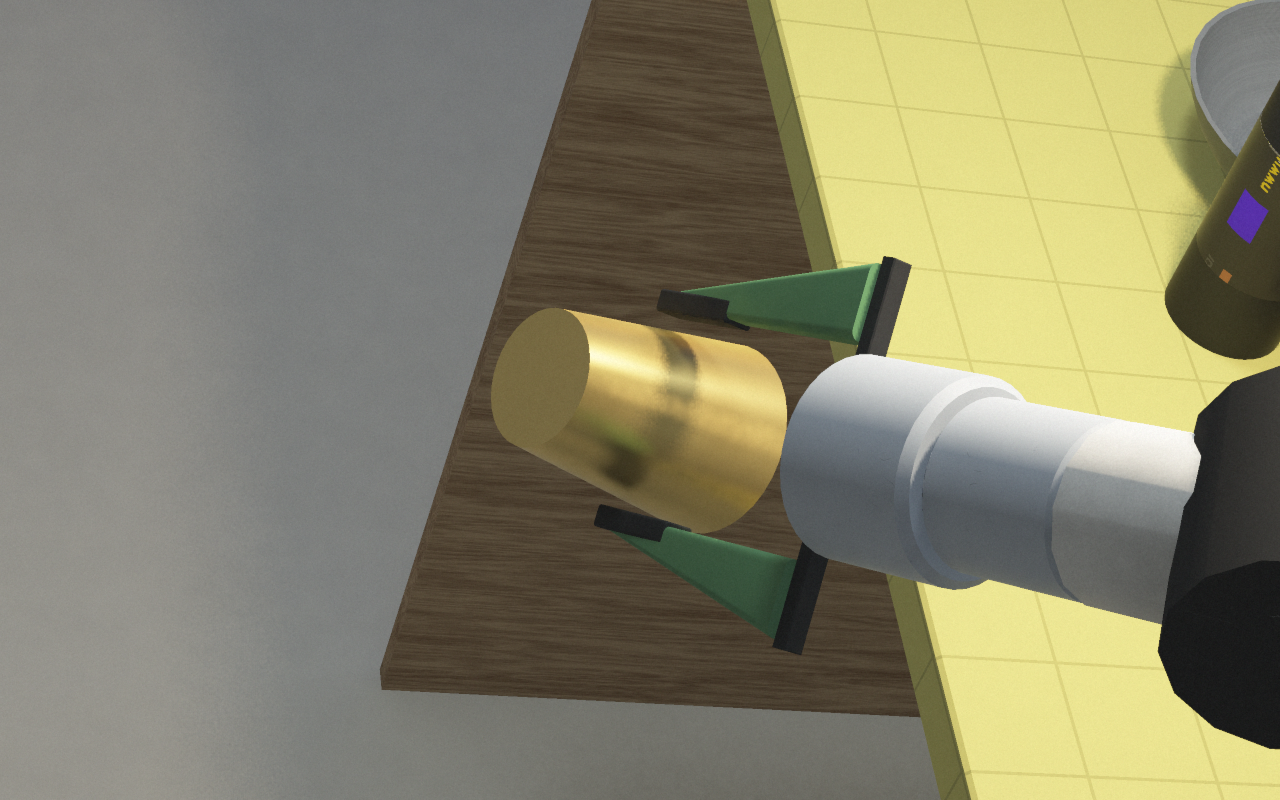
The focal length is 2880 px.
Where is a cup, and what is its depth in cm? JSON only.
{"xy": [644, 413], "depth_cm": 99.6}
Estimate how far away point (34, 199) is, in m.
2.516
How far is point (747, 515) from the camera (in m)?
2.148
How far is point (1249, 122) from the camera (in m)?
1.497
